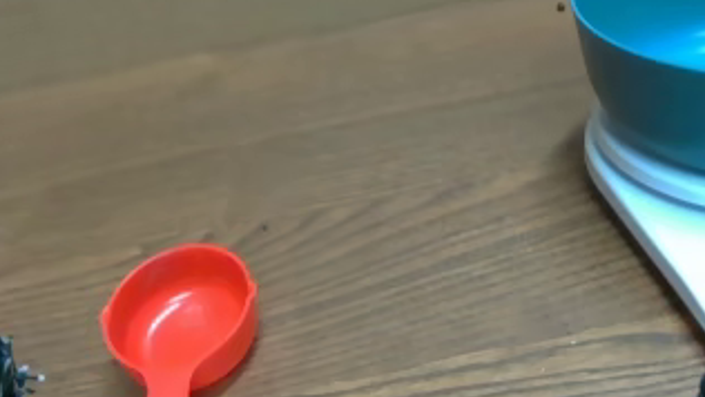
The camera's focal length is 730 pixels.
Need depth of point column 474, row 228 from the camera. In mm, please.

The camera is 370 mm from point column 474, row 228.

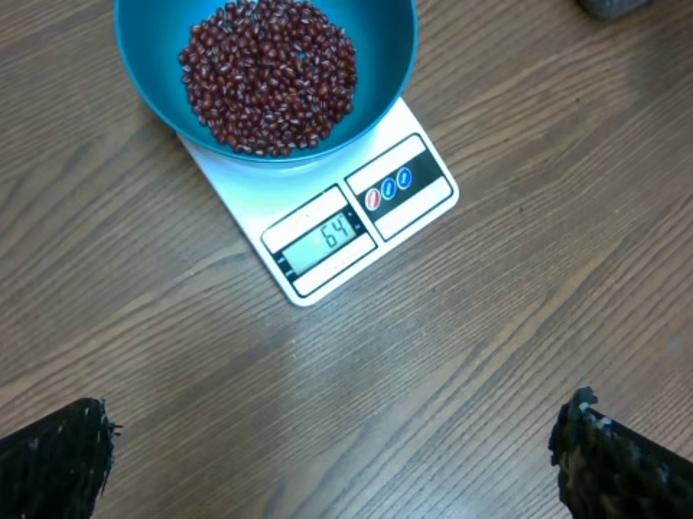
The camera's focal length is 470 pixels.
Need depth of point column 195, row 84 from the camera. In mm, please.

The camera is 304 mm from point column 195, row 84.

